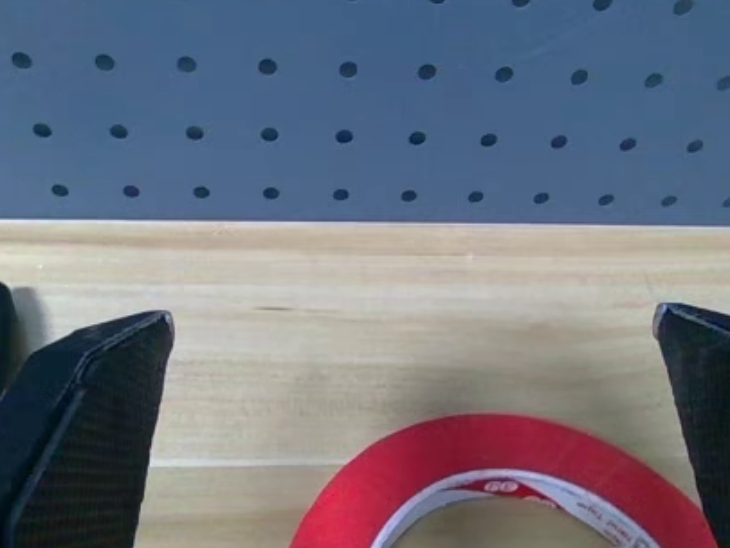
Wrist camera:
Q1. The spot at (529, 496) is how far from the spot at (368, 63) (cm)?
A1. 13.2 cm

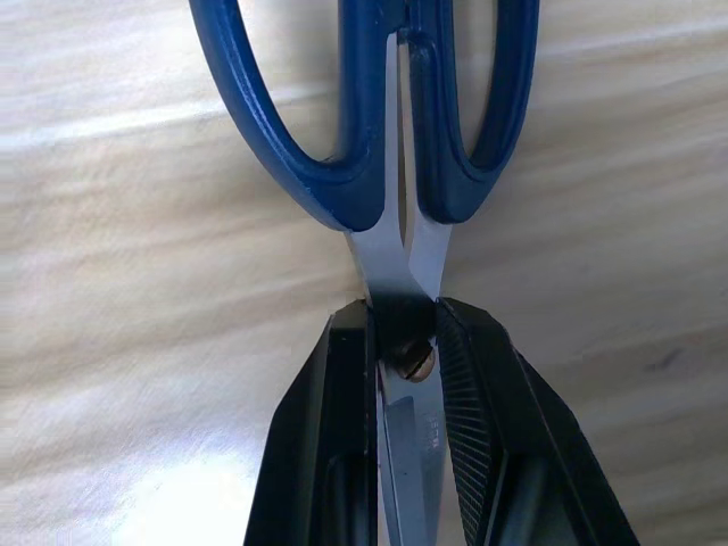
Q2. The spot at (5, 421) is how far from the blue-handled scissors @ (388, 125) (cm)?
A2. 11.4 cm

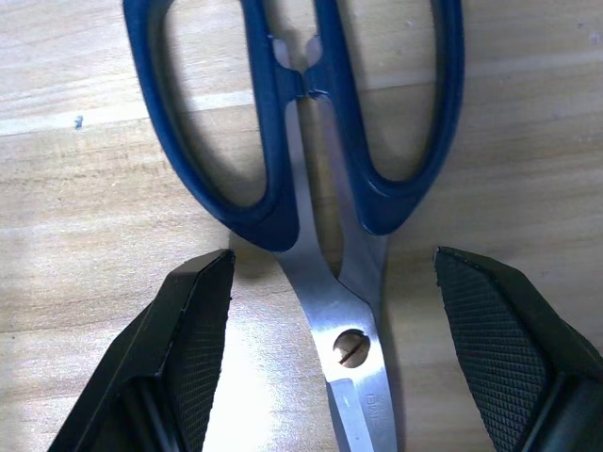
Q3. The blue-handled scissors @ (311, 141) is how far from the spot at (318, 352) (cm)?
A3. 5.9 cm

